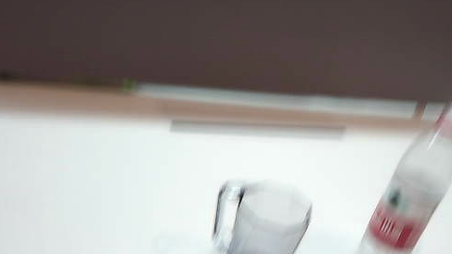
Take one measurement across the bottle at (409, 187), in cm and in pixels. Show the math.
True span ≈ 6.0 cm
Opposite edges: (392, 178), (438, 202)
Span in the image = √((438 − 392)² + (202 − 178)²) = 52 px
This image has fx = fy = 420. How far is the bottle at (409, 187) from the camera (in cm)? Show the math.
Depth = focal length × true span / span in the image = 420 × 6.0 / 52 = 48.5 cm
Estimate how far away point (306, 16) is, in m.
0.86
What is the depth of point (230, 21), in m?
0.82
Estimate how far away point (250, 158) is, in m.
0.73
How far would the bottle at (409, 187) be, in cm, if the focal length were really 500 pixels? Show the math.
Depth = focal length × true span / span in the image = 500 × 6.0 / 52 = 57.7 cm
